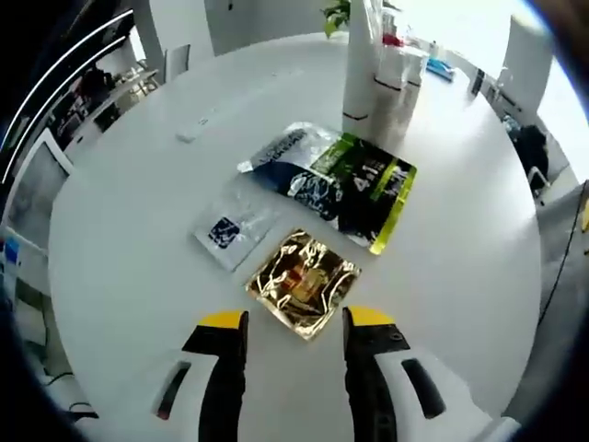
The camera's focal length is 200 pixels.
Q: What distance is the surface at <271, 56> from the camera at? Answer in centimeters. Round it.
A: 46 centimetres
Q: Can you tell me whether the surface at <282, 152> or the surface at <417, 323> is closer to the camera?
A: The surface at <417, 323>
Q: What is the depth value of the surface at <169, 240>? Answer in centimeters. Round it.
A: 16 centimetres
Q: How far away from the viewer does the surface at <251, 114> sit? Answer in centimeters. Round it.
A: 25 centimetres
Q: Between the surface at <417, 323> and the surface at <337, 215>, how far is it? Answer in centimeters. Round it.
A: 11 centimetres
Q: Find the depth of the surface at <384, 81>. Answer in centimeters. Round it.
A: 13 centimetres
Q: For this image, is the surface at <337, 215> less than 30 centimetres away from the camera? Write 1 for yes and 0 for no.
A: 1
Q: Please compute the straight-line distance between the surface at <271, 56> and the surface at <282, 152>. Answer in centimeters. Round it.
A: 53 centimetres
